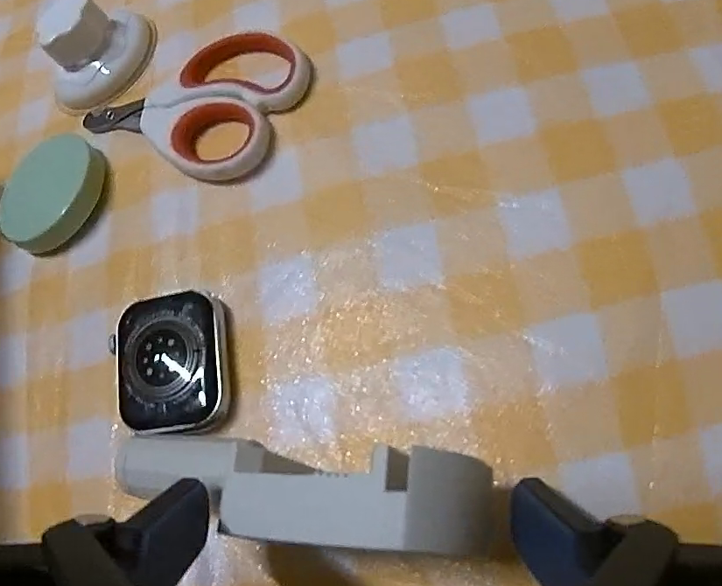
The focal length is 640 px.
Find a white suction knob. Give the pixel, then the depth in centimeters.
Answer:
(87, 58), 24.9 centimeters

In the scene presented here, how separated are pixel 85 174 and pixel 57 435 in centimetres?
9.8

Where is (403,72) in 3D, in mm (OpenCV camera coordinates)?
(15, -77, 218)

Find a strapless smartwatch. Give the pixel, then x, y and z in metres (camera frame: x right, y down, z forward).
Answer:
[172, 361], at (-0.059, 0.021, 0.197)

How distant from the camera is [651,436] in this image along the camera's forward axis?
6.35 inches

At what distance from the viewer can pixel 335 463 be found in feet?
0.600

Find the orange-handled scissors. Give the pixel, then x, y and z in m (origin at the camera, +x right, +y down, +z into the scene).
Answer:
(220, 115), at (-0.051, -0.066, 0.230)

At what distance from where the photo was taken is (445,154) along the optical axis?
0.668 ft

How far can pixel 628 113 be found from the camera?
0.190m

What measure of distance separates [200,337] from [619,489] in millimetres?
131

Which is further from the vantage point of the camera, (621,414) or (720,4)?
(720,4)

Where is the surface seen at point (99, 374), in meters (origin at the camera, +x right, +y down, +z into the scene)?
(-0.091, 0.028, 0.213)

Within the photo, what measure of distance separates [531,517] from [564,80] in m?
0.146

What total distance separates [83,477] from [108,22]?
7.35 inches

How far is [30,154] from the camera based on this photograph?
24.7 cm

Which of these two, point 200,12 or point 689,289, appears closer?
point 689,289

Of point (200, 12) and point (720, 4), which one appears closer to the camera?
point (720, 4)

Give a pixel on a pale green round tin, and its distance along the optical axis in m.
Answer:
(52, 193), 0.232 m

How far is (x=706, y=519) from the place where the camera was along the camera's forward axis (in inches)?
5.90

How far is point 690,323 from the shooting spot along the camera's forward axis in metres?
0.167

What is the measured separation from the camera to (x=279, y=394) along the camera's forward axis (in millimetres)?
195
